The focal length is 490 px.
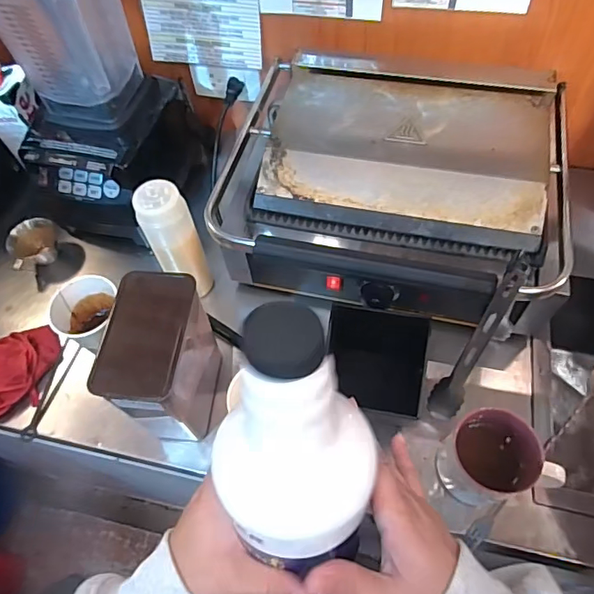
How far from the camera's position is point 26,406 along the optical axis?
2.168 ft

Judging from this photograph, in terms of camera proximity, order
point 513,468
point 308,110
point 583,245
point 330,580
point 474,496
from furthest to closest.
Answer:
point 583,245 > point 308,110 > point 474,496 > point 513,468 > point 330,580

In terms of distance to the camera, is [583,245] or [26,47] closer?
[26,47]

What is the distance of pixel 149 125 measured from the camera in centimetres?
71.8

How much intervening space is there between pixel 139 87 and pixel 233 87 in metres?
0.163

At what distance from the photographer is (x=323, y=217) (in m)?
0.596

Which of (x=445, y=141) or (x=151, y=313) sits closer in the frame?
(x=151, y=313)

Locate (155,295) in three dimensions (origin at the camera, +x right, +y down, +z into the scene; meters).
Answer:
(-0.150, -0.002, 0.516)

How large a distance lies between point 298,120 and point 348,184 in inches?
4.80

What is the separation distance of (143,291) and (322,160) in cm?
26.5

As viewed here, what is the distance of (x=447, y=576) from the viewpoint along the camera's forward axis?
288 mm

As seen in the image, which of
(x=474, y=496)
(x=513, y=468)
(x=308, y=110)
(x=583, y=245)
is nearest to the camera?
(x=513, y=468)

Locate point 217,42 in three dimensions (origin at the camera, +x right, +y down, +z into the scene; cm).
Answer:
(-12.2, -38.9, 74.0)

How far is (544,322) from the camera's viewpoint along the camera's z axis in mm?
644

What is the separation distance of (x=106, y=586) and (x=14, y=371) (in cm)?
41.9

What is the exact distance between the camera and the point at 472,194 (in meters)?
0.562

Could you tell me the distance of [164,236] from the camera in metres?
0.605

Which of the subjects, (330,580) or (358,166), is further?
(358,166)

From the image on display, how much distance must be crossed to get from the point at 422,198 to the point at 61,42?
1.497 feet

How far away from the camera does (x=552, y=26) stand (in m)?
0.629

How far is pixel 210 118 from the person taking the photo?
2.807ft

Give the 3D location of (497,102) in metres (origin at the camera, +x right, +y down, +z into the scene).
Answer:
(0.254, -0.247, 0.615)

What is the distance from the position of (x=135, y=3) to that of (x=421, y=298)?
1.988 feet
